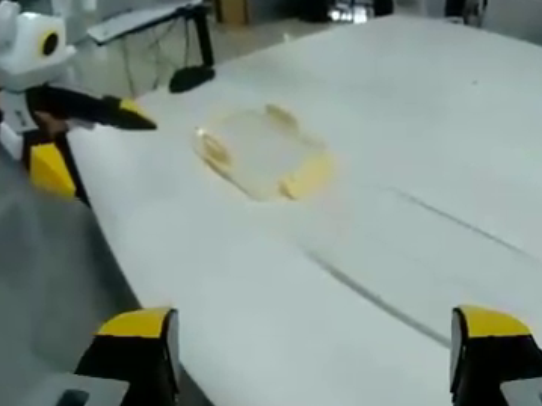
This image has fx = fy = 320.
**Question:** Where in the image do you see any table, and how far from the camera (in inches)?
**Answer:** <505, 183>, 11 inches

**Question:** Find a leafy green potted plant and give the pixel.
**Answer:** I don't see the leafy green potted plant anywhere in the frame.

